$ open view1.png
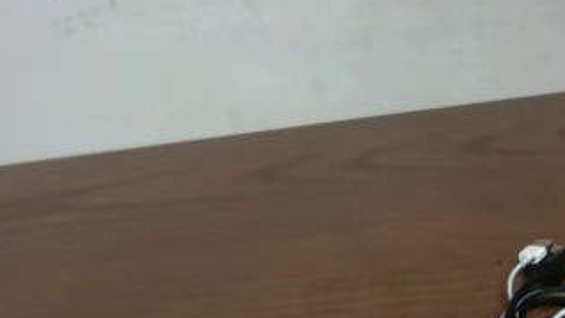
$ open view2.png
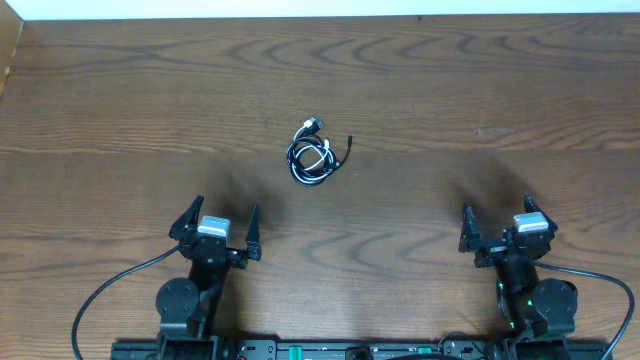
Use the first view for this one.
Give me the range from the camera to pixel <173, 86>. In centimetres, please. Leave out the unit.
61.7
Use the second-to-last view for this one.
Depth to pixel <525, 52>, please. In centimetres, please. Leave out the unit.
58.5
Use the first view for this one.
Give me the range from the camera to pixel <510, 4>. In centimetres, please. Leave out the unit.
56.5
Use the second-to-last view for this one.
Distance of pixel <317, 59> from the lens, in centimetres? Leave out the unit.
59.9
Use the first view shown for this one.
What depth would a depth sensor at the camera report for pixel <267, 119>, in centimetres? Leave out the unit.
62.8
